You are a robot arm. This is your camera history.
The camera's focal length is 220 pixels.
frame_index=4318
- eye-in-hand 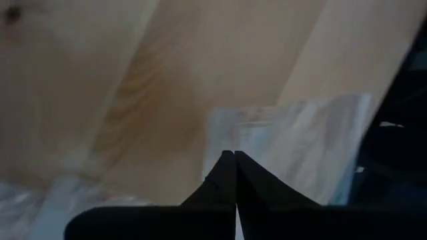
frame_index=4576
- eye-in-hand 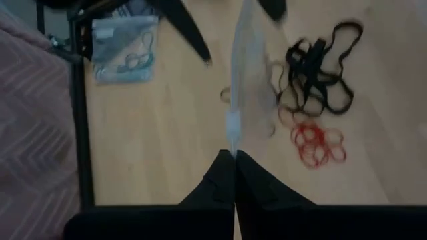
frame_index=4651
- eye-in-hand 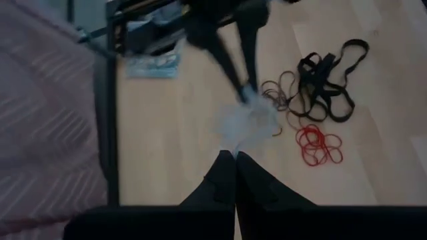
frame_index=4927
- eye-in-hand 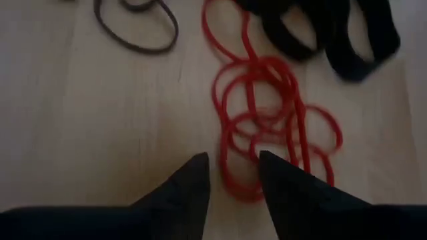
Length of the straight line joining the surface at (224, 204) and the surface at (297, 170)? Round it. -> 4 centimeters
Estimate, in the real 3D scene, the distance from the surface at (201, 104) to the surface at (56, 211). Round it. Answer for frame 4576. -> 95 centimeters
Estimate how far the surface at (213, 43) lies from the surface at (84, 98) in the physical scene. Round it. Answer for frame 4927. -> 7 centimeters
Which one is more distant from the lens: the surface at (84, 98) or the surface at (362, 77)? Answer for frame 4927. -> The surface at (362, 77)
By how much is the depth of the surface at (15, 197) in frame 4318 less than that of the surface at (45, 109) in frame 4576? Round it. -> 100 centimeters
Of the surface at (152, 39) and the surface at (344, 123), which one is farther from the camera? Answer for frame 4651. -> The surface at (344, 123)
